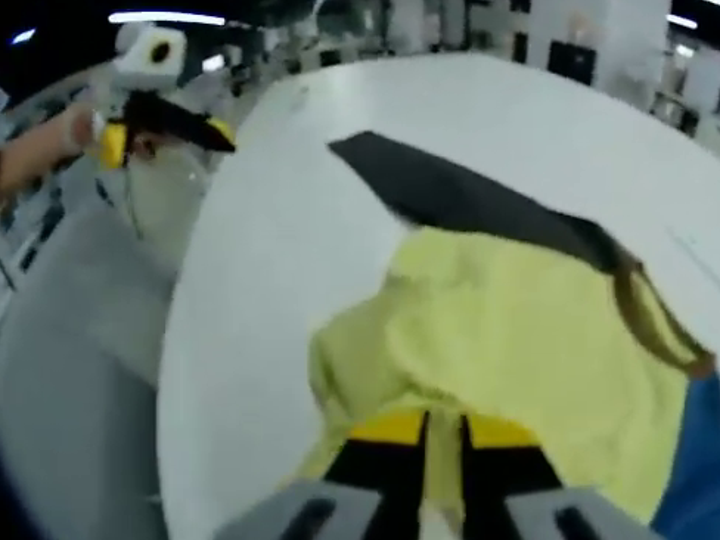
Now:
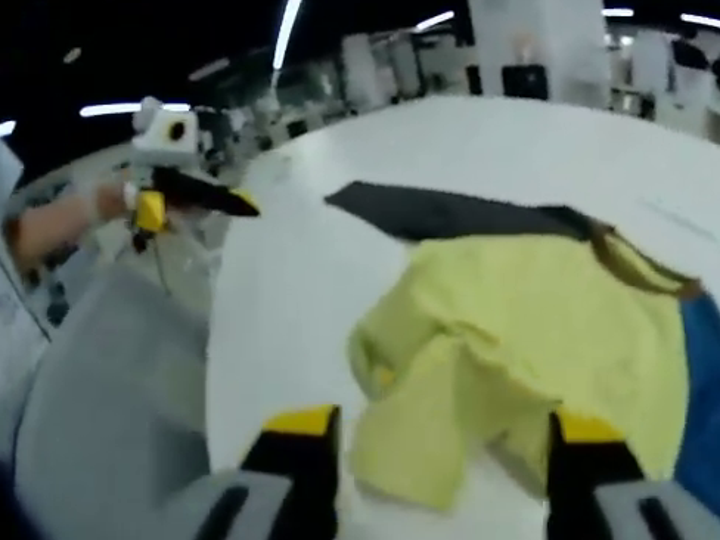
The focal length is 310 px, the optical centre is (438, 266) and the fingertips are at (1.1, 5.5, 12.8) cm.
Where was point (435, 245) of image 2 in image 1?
[437, 236]
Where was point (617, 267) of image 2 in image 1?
[635, 319]
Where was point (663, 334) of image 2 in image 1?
[660, 416]
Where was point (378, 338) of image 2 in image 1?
[338, 364]
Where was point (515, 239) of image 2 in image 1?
[529, 252]
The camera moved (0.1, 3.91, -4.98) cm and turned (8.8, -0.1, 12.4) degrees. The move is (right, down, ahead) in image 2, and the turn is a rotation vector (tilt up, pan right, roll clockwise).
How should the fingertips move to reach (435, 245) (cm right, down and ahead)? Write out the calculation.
Same point in image 1: (437, 236)
Lens distortion: small
Corrected for the turn = (437, 236) rotated by (-8.8, 0.1, -12.4) degrees = (436, 284)
Disparity in y = 284 - 245 = 39 px
Pixels from centre = 284 - 266 = 18 px
Depth = (focal length * move down - pixels from centre * move ahead) / disparity = (310 * 3.91 - 18 * (-4.98)) / 39 = (1212.1 - (-89.64)) / 39 = 1301.74 / 39 = 33.4 cm
Right of the camera = (x - centre x) * depth / focal length = (435 - 438) * 33.4 / 310 = -0.3 cm
Down from the camera = (y - centre y) * depth / focal length = (245 - 266) * 33.4 / 310 = -2.3 cm
From the fingertips = (right, down, depth) - fingertips = (-0.3, -2.3, 33.4) - (1.1, 5.5, 12.8) = (-1.4, -7.8, 20.6) cm
Between the fingers? no
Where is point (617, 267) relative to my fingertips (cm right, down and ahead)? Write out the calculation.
Same point in image 1: (635, 319)
Lens distortion: large, but it has little effect on this depth
Corrected for the turn = (635, 319) rotated by (-8.8, 0.1, -12.4) degrees = (653, 324)
Disparity in y = 324 - 267 = 57 px
Pixels from centre = 324 - 266 = 58 px
Depth = (focal length * move down - pixels from centre * move ahead) / disparity = (310 * 3.91 - 58 * (-4.98)) / 57 = (1212.1 - (-288.84)) / 57 = 1500.94 / 57 = 26.3 cm
Right of the camera ~ 17.2 cm
Down from the camera ~ 0.1 cm
From the fingertips = (right, down, depth) - fingertips = (17.2, 0.1, 26.3) - (1.1, 5.5, 12.8) = (16.1, -5.4, 13.5) cm
Between the fingers? no
